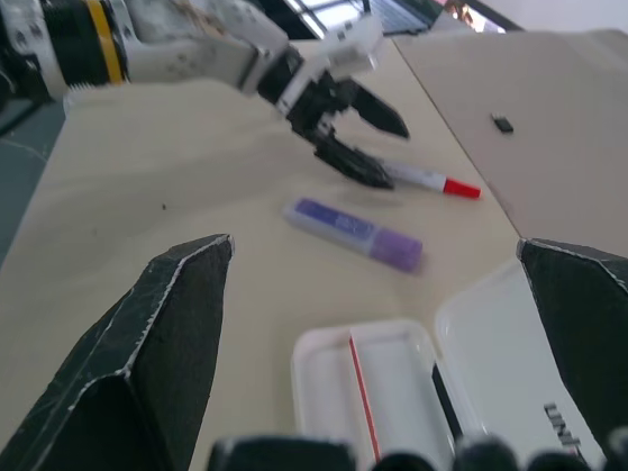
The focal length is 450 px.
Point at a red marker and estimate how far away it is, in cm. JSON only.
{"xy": [401, 172], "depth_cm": 40.2}
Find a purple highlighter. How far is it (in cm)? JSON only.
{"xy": [379, 243], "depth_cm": 33.2}
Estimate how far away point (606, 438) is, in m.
0.07
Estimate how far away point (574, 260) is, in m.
0.08
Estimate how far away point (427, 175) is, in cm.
39.9
